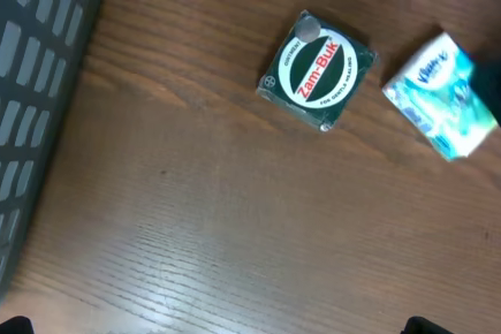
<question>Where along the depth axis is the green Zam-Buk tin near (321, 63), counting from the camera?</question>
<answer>0.263 m.</answer>
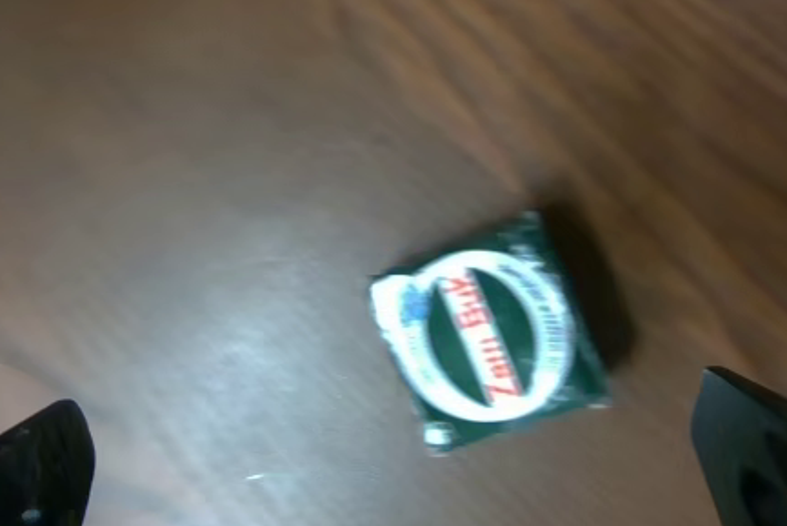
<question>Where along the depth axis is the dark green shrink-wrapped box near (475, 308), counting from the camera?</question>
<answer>0.191 m.</answer>
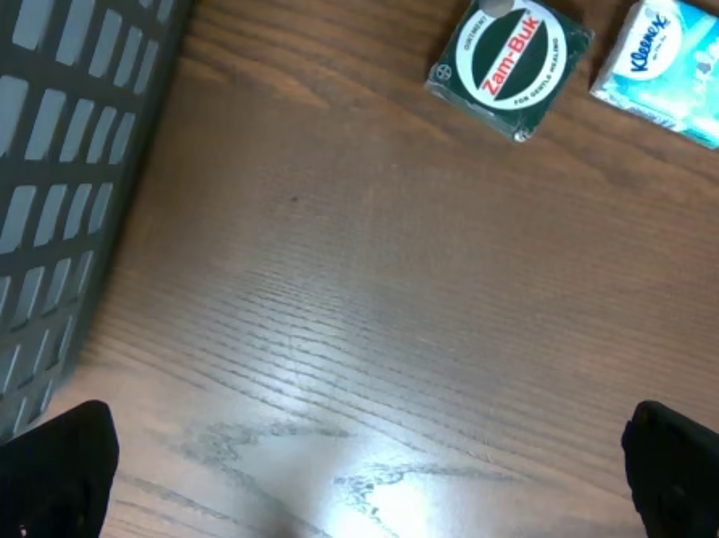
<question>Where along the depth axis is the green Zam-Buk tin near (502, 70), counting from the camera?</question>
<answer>0.265 m.</answer>
